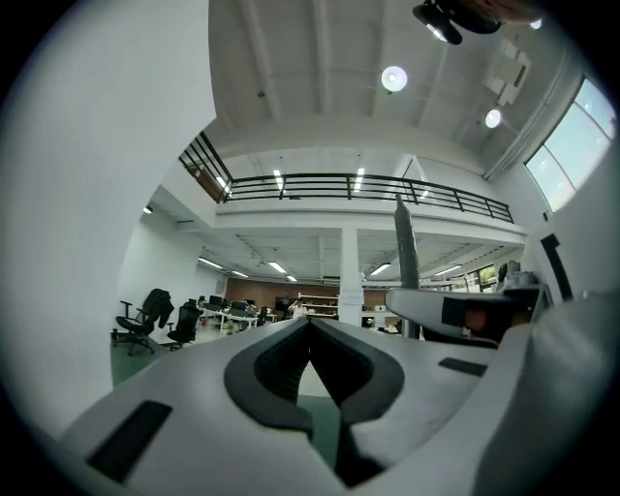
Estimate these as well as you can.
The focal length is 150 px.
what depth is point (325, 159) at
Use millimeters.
4685mm
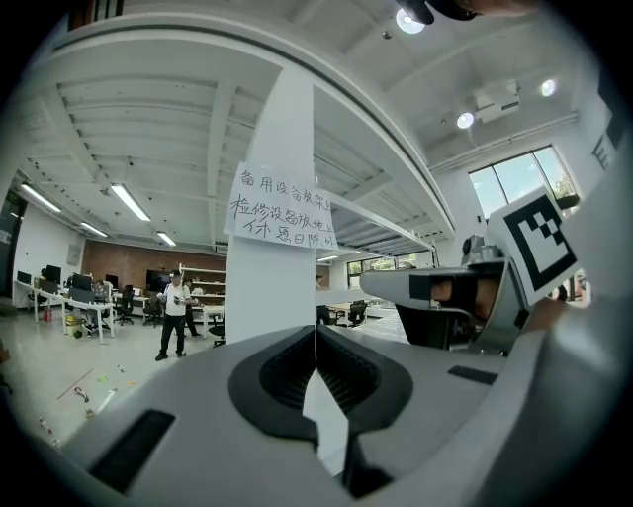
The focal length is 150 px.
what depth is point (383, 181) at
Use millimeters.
1707mm
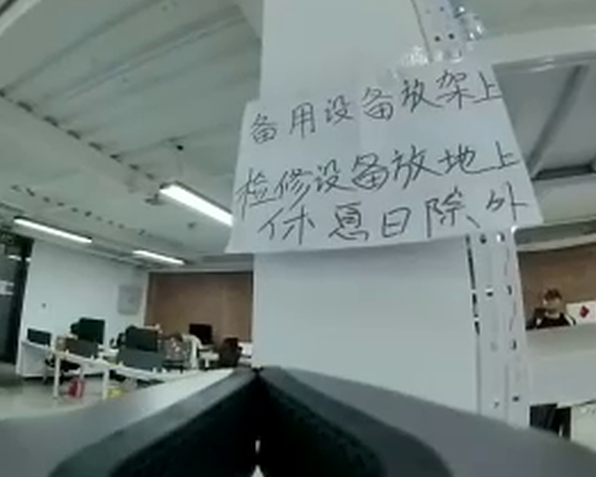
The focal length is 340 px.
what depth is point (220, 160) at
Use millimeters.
2862mm
